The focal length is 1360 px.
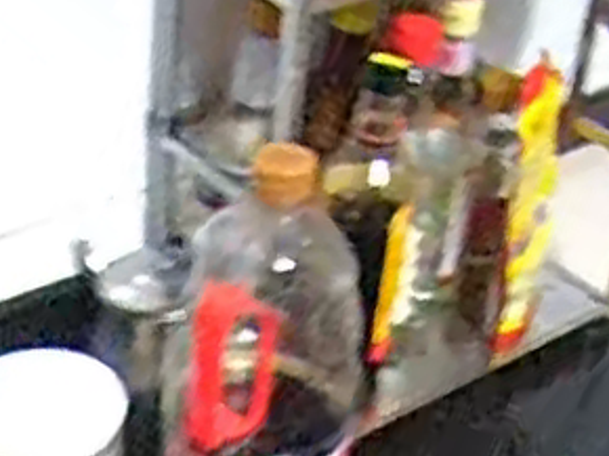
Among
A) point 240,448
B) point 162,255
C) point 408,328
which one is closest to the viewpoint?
point 240,448

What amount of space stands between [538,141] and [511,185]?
39mm

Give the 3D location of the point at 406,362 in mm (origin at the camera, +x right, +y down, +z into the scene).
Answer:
(77, 102, 1030)

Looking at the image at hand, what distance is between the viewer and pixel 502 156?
42.93 inches

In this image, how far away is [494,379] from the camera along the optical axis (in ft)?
3.45

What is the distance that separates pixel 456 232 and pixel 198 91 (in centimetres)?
23.2

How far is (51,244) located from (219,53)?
0.701 ft

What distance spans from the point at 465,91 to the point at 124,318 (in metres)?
0.32

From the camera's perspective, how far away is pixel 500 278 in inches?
39.69

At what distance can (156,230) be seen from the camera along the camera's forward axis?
1014 millimetres

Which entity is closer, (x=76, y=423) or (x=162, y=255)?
(x=76, y=423)

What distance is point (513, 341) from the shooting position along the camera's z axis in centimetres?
103.3

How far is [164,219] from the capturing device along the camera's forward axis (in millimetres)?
1008

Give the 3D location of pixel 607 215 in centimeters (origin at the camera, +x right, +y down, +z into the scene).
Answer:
(25.3, -1.0, 112.8)

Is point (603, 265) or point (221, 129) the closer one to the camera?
point (221, 129)

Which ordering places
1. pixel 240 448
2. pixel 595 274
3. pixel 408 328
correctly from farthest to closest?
1. pixel 595 274
2. pixel 408 328
3. pixel 240 448

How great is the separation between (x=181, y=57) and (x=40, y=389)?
25.5 centimetres

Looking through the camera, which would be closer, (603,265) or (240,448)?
(240,448)

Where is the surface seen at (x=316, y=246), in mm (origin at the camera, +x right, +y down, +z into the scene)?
(7, 11, 772)

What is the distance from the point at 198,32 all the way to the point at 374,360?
10.41 inches

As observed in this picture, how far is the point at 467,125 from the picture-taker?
1.07 metres

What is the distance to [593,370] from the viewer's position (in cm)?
105.8

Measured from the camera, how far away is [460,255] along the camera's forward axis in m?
1.06
